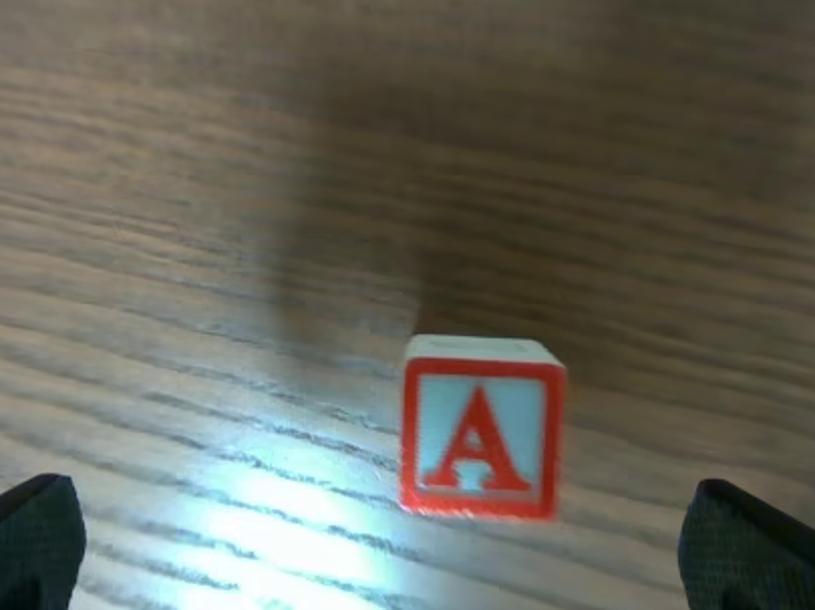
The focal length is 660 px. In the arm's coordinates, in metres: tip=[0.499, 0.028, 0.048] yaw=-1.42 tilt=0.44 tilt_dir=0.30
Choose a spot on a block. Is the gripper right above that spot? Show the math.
Block: at (483, 383)
Where the gripper would land: (388, 420)
Error right in the picture: about 0.019 m
Error up in the picture: about 0.015 m
Picture right, in the arm's axes = (cos(yaw), sin(yaw)) = (cos(-1.42), sin(-1.42)) = (0.150, -0.989)
Picture up, in the arm's axes = (-sin(yaw), cos(yaw)) = (0.989, 0.150)
Move = error right * picture right + error up * picture up = 0.019 * (0.150, -0.989) + 0.015 * (0.989, 0.150) = (0.018, -0.017) m
New position = tip + move = (0.499, 0.028) + (0.018, -0.017) = (0.517, 0.011) m
Distance to move = sqrt(0.018^2 + (-0.017)^2) = 0.025 m
Lined up (within 0.02 m)? 0.025 >= 0.02, so no
